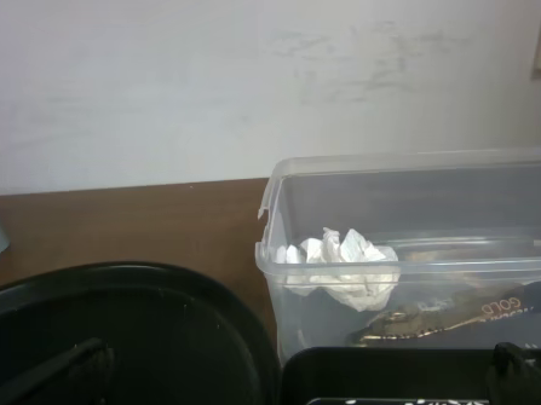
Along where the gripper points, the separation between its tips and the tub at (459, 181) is 314 millimeters.
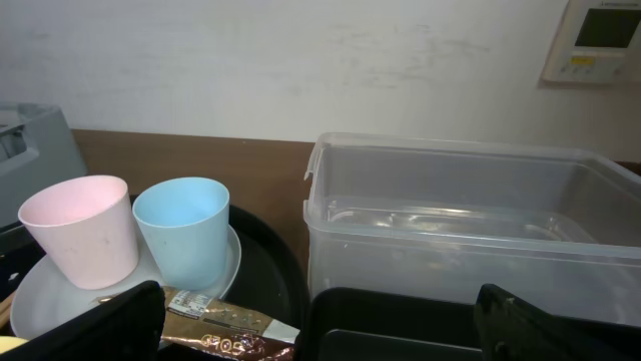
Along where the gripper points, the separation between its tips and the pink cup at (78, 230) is 134 millimeters.
